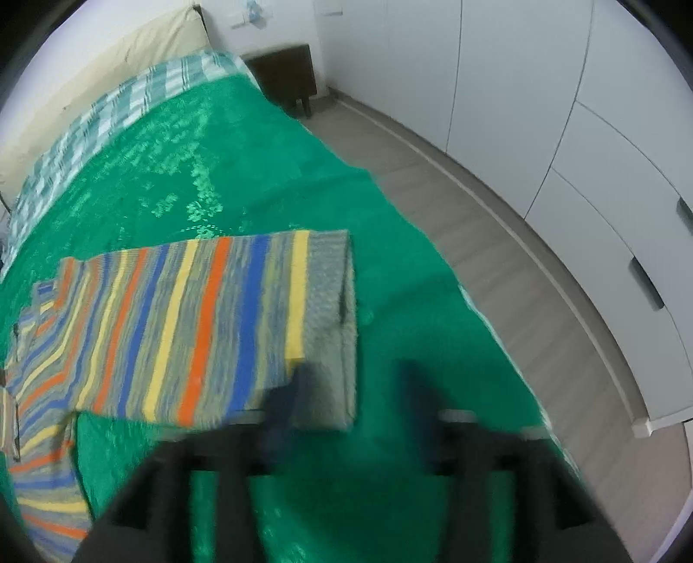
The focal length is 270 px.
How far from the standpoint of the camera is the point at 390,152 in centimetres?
96.4

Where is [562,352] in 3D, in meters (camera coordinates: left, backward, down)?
(-0.604, -0.565, 0.161)

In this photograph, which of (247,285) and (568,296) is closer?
(247,285)

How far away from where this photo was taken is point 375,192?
16.5cm

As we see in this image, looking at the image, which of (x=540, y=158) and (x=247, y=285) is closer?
(x=247, y=285)

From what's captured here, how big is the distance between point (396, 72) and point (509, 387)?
1123 mm

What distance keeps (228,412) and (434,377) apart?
0.10 metres

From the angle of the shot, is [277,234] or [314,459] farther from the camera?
[277,234]

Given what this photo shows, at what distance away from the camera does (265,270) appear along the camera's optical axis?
0.14 m

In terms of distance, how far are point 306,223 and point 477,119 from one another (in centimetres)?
78.8

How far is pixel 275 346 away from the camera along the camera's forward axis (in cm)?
12.1

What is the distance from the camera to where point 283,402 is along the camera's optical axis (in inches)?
3.47

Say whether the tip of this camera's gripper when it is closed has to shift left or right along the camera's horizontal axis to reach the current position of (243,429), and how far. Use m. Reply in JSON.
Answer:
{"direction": "left", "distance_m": 0.035}

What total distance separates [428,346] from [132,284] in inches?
7.65

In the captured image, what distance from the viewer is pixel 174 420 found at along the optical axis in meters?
0.10

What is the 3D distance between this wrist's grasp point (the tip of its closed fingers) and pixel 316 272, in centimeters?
5.3

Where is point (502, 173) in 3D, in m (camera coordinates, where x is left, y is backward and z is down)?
(-0.469, -0.658, -0.378)

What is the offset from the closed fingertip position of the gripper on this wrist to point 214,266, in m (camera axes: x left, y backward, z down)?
(0.081, -0.012, -0.054)

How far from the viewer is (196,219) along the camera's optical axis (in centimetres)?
17.0

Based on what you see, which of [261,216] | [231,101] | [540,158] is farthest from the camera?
[540,158]

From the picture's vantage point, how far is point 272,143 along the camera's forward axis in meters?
0.21

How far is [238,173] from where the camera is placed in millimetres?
191

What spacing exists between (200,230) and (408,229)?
0.14 m

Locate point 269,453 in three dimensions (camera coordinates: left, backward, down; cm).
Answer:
(2.4, -6.6, 4.6)

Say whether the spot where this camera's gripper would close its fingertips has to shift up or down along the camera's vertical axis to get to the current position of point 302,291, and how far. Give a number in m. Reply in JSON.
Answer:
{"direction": "up", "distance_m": 0.039}

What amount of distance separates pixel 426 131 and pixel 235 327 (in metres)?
1.03

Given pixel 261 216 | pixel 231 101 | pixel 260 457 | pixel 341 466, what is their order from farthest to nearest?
pixel 231 101 > pixel 261 216 > pixel 341 466 > pixel 260 457
